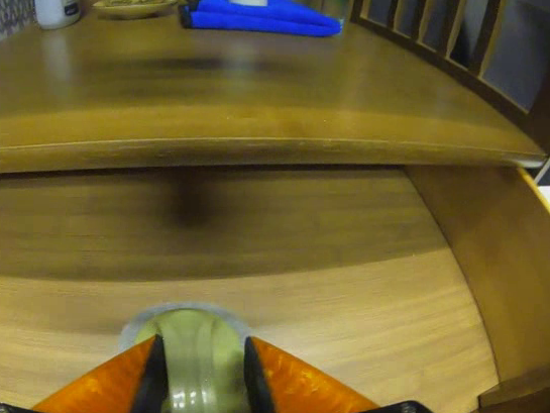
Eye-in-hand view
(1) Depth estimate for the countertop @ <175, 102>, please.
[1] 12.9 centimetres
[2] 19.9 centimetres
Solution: 1
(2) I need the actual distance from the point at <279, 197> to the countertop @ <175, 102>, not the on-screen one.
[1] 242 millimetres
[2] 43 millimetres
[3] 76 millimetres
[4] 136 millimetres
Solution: 4
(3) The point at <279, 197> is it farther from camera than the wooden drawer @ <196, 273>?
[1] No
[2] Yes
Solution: 2
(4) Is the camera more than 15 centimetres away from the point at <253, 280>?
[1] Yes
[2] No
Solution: 1
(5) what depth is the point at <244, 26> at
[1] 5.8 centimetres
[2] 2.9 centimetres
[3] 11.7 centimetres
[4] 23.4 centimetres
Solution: 4
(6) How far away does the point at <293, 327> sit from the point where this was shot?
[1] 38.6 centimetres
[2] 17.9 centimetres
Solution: 2
